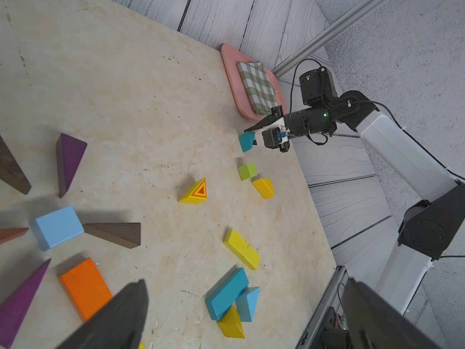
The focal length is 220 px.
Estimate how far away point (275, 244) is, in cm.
52.3
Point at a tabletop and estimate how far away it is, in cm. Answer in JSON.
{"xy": [122, 91], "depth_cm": 34.9}
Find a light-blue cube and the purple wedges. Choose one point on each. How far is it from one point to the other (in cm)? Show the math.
Light-blue cube: pixel (57, 227), depth: about 21.2 cm
Purple wedges: pixel (69, 160), depth: about 24.1 cm
Difference in the image plane: about 6.2 cm
Depth difference = 24.1 - 21.2 = 2.9 cm
Distance = sqrt(difference in the image plane^2 + depth difference^2) = sqrt(6.2^2 + 2.9^2) = 6.8 cm
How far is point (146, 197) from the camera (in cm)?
32.1
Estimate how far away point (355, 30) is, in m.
0.745
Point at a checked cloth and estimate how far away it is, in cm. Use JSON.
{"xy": [256, 87], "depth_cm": 69.2}
